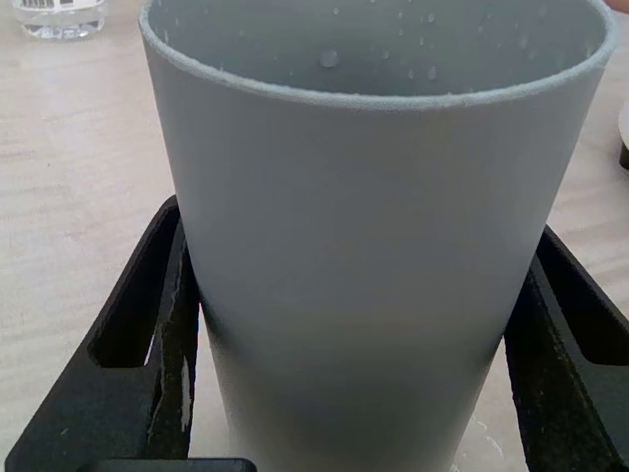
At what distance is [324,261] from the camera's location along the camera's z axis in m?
0.082

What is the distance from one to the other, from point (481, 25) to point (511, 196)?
58 mm

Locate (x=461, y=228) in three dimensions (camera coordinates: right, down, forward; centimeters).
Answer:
(2.1, -0.1, 7.8)

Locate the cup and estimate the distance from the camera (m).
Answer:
(372, 204), 0.073 m

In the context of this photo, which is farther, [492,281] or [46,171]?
[46,171]

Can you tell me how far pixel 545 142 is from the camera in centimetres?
7.5

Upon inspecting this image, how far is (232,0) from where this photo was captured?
0.111m

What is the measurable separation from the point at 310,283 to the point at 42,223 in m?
0.201

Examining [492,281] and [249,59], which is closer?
[492,281]

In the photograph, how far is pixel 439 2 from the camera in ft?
0.399

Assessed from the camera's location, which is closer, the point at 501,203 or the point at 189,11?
the point at 501,203

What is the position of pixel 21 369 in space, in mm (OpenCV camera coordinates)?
(-98, 45, 176)

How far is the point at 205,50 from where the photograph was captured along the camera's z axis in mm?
109

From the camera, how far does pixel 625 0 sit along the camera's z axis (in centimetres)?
117.2

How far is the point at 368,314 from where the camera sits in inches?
3.50

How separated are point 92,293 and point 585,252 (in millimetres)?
213

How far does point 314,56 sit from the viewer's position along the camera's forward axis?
0.122 meters

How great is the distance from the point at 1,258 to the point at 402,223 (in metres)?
0.205
